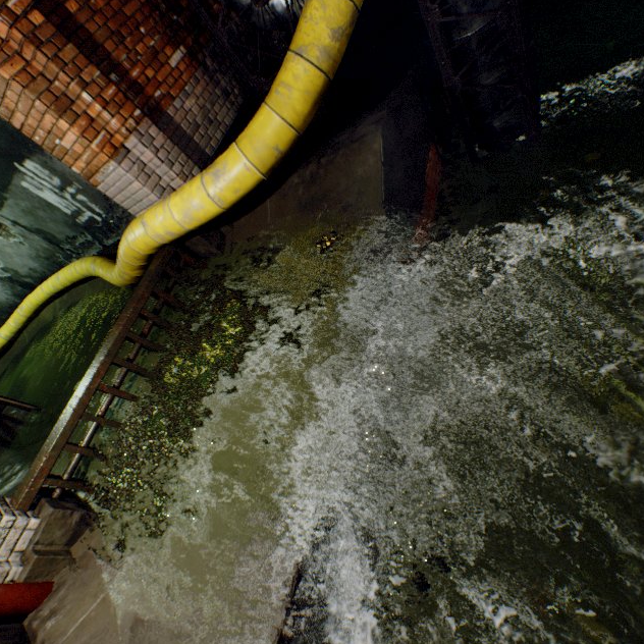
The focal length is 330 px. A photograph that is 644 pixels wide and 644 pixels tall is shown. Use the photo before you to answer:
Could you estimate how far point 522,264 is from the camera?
5491mm

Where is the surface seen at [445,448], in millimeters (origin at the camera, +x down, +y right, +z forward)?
(1708, 1665, 4386)

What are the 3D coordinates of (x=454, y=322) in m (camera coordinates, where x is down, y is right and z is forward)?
(0.01, 1.81, 4.46)

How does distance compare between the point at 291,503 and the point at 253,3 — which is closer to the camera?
the point at 291,503

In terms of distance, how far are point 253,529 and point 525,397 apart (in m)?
5.24

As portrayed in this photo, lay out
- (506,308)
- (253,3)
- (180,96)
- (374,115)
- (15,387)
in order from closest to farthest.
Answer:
(374,115) < (253,3) < (180,96) < (506,308) < (15,387)

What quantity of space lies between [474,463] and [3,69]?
5.03 meters

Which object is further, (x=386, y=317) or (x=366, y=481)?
(x=386, y=317)

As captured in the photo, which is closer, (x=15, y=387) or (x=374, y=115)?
(x=374, y=115)

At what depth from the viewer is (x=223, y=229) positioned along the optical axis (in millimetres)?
4187

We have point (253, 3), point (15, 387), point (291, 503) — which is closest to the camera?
point (291, 503)

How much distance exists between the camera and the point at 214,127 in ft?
14.1

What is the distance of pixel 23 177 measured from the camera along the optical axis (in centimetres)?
518

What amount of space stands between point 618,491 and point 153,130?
25.0 ft

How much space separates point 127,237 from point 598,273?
26.0ft

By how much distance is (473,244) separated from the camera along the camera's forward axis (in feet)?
18.3

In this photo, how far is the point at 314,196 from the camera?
11.0ft

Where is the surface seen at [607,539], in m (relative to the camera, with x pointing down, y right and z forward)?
(2.97, 3.90, 4.45)

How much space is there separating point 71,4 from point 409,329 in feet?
15.0

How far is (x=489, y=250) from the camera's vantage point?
659 cm

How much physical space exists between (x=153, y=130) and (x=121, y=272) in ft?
7.03

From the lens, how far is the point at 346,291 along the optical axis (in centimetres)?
293

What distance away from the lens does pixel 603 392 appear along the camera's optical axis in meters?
5.27
